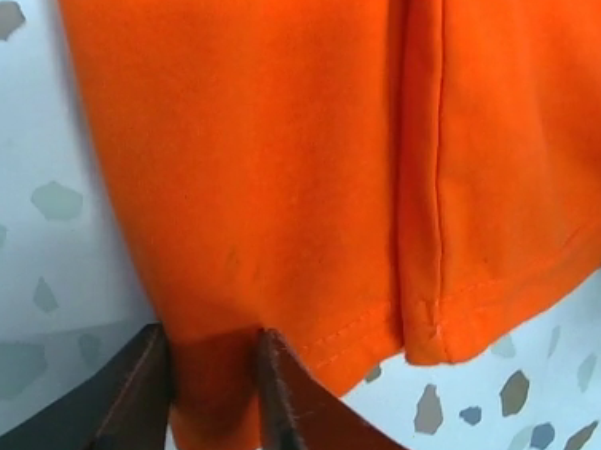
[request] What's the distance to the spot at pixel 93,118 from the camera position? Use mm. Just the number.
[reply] 123
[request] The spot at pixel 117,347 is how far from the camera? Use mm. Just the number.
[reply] 144
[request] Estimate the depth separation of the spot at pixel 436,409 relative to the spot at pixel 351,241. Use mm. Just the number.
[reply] 49
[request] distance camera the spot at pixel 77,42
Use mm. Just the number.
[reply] 118
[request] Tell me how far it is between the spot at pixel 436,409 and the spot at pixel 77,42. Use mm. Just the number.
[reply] 161
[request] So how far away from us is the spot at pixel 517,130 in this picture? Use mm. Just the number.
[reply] 167
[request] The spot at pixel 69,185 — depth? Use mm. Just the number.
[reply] 127
